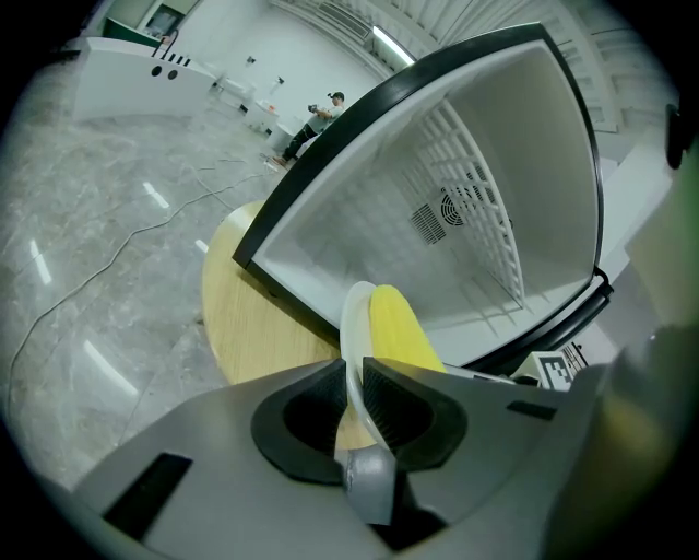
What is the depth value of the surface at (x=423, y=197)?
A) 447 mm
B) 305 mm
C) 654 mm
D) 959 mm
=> B
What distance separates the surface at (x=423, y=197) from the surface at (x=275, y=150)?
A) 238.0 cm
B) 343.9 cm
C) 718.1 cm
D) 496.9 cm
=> B
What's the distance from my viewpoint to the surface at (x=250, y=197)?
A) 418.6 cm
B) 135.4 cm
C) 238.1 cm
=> B
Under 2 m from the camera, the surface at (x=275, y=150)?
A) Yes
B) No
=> B
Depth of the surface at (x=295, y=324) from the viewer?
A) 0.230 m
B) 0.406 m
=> A
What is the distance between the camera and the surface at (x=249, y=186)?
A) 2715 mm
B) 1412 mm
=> B
